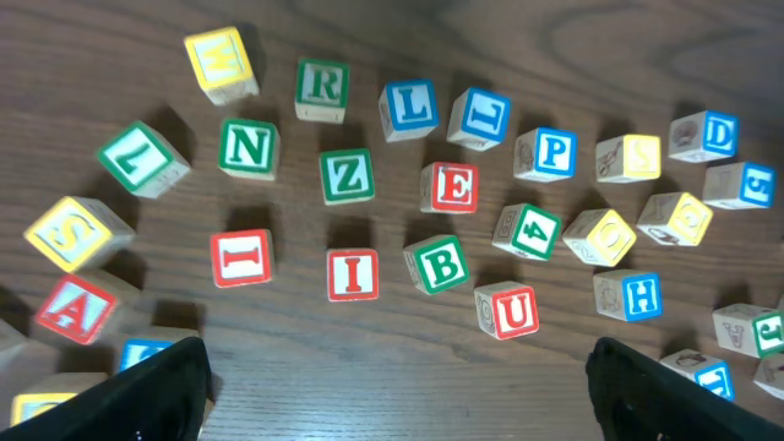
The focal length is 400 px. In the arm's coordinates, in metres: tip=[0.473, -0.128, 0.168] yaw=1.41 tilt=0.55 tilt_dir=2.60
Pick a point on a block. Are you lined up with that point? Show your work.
Block: pixel (80, 233)
Going straight down, the gripper lands at: (338, 290)
Gap right in the picture ≈ -0.138 m
Gap up in the picture ≈ 0.032 m
Picture right, in the arm's axes = (cos(yaw), sin(yaw)) = (cos(1.41), sin(1.41)) = (0.160, 0.987)
Picture up, in the arm's axes = (-sin(yaw), cos(yaw)) = (-0.987, 0.160)
Move = gap right × picture right + gap up × picture up = -0.138 × (0.160, 0.987) + 0.032 × (-0.987, 0.160) = (-0.054, -0.131) m
New position = tip + move = (0.473, -0.128) + (-0.054, -0.131) = (0.419, -0.259) m
Distance to move = √((-0.054)² + (-0.131)²) = 0.142 m
Lined up (within 0.02 m)? 0.142 ≥ 0.02, so no
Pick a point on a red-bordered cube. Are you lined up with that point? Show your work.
Red-bordered cube: pixel (352, 263)
Going straight down, the gripper lands at: (338, 290)
Gap right in the picture ≈ 0.007 m
Gap up in the picture ≈ 0.016 m
Picture right, in the arm's axes = (cos(yaw), sin(yaw)) = (cos(1.41), sin(1.41)) = (0.160, 0.987)
Picture up, in the arm's axes = (-sin(yaw), cos(yaw)) = (-0.987, 0.160)
Move = gap right × picture right + gap up × picture up = 0.007 × (0.160, 0.987) + 0.016 × (-0.987, 0.160) = (-0.015, 0.009) m
New position = tip + move = (0.473, -0.128) + (-0.015, 0.009) = (0.458, -0.119) m
Distance to move = √((-0.015)² + 0.009²) = 0.017 m
Lined up (within 0.02 m)? 0.017 < 0.02, so yes
